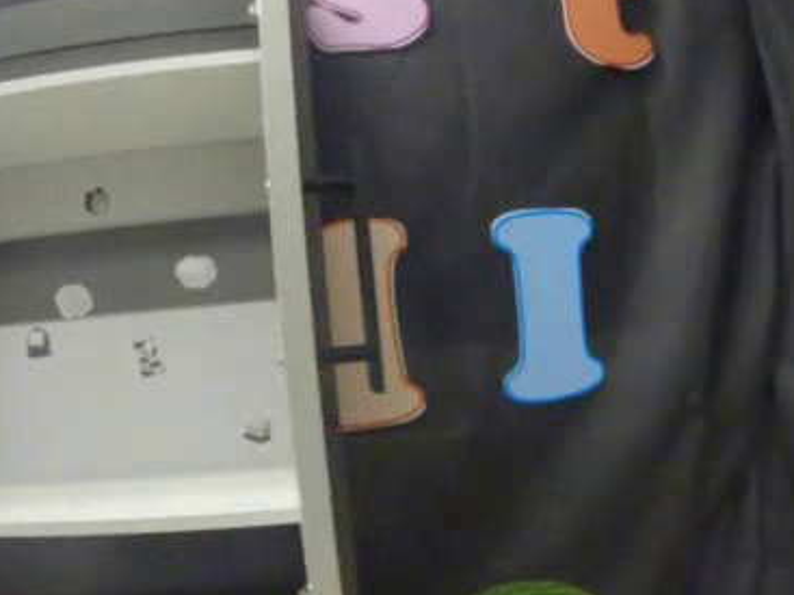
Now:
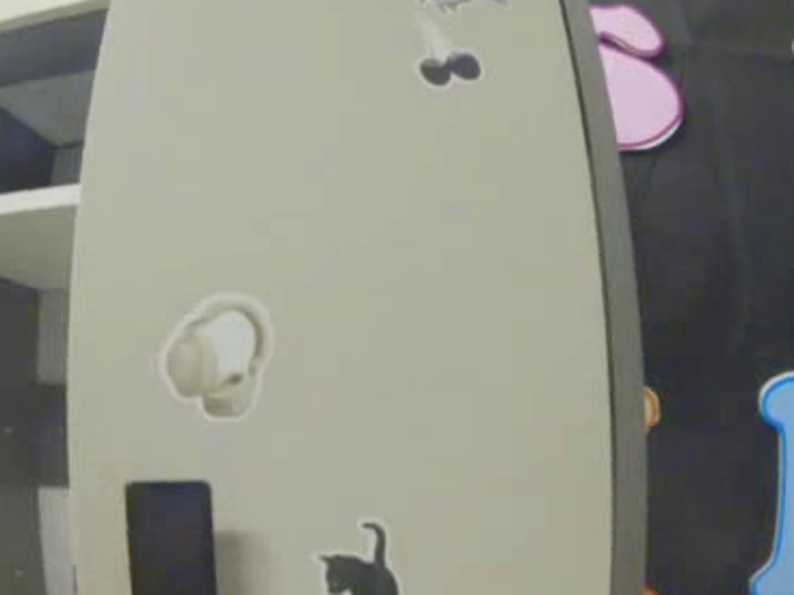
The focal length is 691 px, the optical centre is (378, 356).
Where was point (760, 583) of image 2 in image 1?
[513, 384]
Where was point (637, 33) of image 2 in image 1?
out of view
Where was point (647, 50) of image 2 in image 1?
out of view
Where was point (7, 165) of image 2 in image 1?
out of view
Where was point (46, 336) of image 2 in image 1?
out of view
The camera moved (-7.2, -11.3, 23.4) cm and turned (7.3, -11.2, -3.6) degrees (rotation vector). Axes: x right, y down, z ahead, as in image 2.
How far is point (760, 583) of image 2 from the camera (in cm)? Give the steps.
In image 1: (513, 384)
Lens distortion: too large to triangulate
Depth by eye ≈ 68.3 cm
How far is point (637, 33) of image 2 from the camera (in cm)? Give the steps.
In image 1: out of view, so can't triangulate
Depth by eye ≈ 73.9 cm
